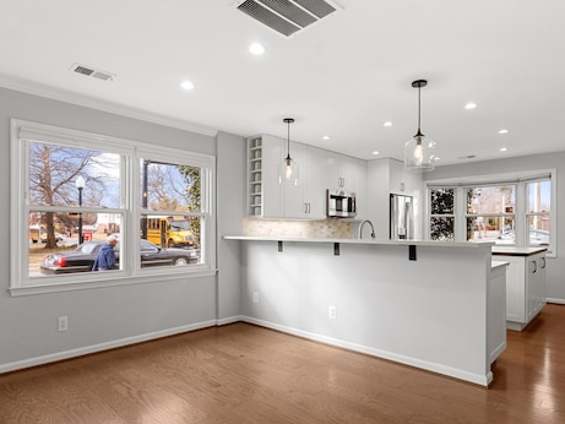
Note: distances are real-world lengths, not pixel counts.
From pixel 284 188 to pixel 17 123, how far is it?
9.61ft

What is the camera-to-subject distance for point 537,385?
105 inches

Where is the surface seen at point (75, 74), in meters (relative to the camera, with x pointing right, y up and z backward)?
(-1.65, 1.11, -3.14)

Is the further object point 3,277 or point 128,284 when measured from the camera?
point 128,284

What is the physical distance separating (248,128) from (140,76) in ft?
5.39

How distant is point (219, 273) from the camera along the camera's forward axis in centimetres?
471

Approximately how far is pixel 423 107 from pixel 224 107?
203cm

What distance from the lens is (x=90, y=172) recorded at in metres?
3.81

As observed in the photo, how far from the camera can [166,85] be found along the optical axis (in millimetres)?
3330

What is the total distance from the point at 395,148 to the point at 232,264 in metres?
3.09

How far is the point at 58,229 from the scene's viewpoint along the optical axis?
3.60 m

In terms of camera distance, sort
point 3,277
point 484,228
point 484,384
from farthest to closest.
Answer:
point 484,228 > point 3,277 > point 484,384

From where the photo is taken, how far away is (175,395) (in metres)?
2.71

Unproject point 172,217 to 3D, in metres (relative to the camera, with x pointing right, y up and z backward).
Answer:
(-1.27, -0.07, -4.39)

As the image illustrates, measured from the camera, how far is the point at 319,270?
12.9 ft

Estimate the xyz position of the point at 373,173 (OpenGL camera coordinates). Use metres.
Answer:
(1.68, 0.71, -6.70)

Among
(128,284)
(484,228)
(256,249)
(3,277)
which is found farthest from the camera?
(484,228)

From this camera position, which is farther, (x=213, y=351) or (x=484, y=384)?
(x=213, y=351)

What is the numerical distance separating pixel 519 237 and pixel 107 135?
6.46 meters

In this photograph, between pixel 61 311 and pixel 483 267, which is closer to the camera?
pixel 483 267

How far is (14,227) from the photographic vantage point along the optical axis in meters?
3.30

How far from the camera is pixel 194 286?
449cm

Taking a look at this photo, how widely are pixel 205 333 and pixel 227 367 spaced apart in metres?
1.15
